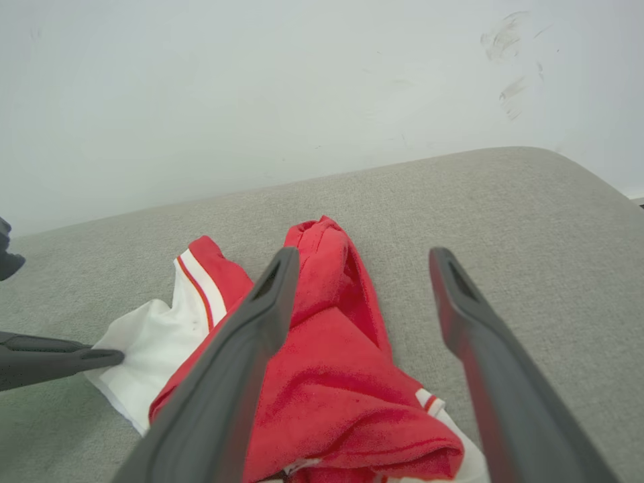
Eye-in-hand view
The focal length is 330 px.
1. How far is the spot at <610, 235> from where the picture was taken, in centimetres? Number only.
26.6
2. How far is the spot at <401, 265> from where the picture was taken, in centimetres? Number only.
28.2
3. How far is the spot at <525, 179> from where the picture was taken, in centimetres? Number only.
35.9
